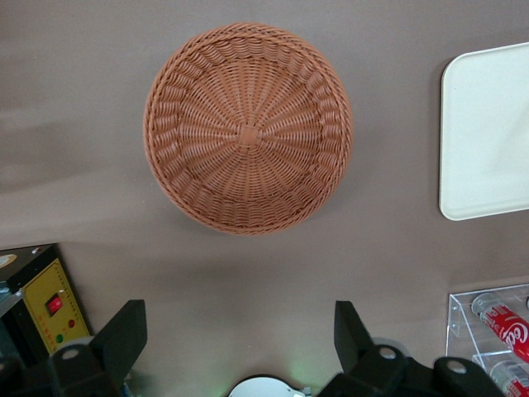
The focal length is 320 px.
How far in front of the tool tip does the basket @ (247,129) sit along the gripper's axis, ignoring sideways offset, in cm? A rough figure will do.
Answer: approximately 34 centimeters
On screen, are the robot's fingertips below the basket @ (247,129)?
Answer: yes
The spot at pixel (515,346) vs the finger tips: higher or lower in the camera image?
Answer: lower
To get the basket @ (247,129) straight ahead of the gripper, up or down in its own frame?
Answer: up
